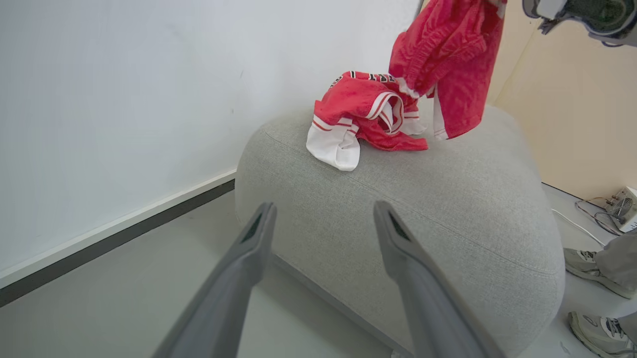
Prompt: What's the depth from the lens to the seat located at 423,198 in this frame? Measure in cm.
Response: About 34 cm.

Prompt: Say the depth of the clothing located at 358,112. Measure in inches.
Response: About 14 in.

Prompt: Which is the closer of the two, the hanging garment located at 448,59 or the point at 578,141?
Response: The hanging garment located at 448,59.

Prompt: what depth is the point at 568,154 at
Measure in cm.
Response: About 129 cm.

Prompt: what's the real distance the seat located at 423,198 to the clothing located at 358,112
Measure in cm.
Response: About 15 cm.

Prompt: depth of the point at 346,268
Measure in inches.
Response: About 15 in.

